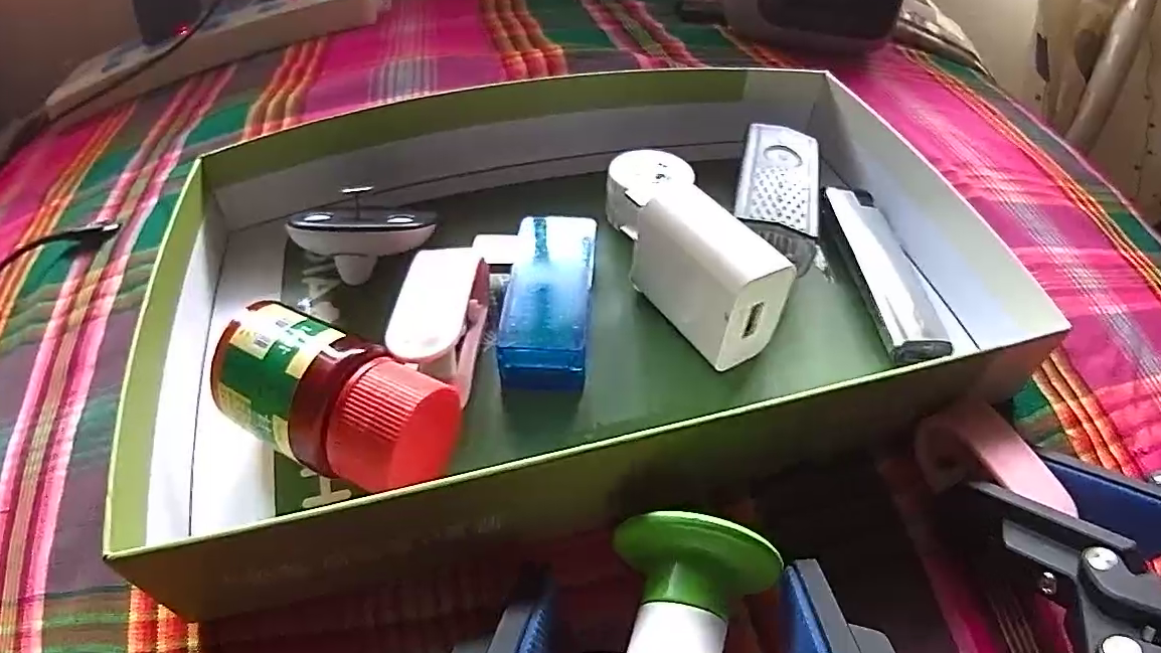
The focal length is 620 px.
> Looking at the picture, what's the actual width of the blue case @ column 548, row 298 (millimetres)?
About 22 mm
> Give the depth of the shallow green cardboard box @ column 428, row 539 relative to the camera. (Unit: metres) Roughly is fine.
About 0.11 m
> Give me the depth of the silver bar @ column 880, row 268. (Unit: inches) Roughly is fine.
About 7 in
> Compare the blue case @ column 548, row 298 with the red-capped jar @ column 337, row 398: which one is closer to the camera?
The red-capped jar
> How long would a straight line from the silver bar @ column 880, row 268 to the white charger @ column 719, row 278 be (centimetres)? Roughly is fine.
About 7 cm
